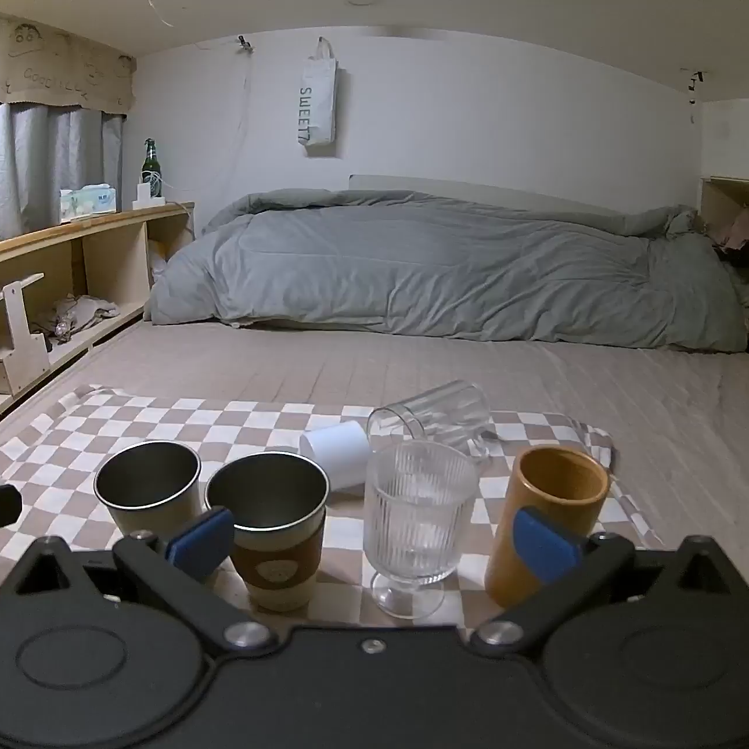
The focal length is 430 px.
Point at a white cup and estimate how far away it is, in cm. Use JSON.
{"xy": [340, 449], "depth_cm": 41.0}
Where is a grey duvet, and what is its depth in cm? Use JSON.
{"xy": [404, 263], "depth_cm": 111.9}
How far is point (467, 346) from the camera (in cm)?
107.2
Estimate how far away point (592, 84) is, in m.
1.115
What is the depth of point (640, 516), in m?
0.484
